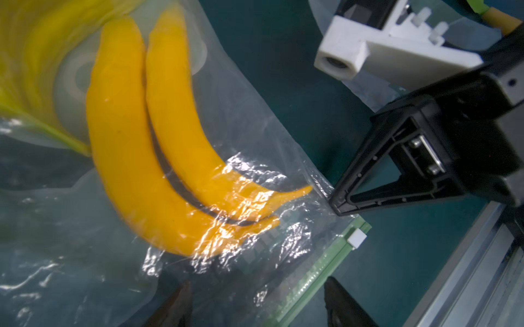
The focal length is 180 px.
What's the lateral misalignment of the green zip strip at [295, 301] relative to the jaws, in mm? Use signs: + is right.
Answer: +27
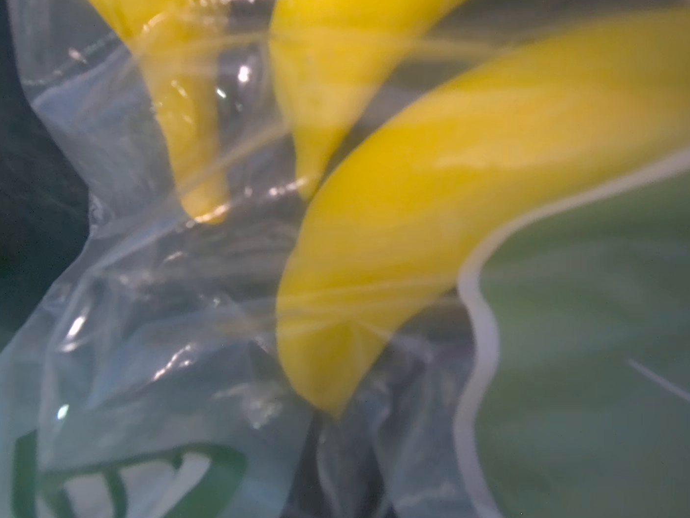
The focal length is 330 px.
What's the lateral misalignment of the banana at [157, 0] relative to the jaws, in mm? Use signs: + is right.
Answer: -40
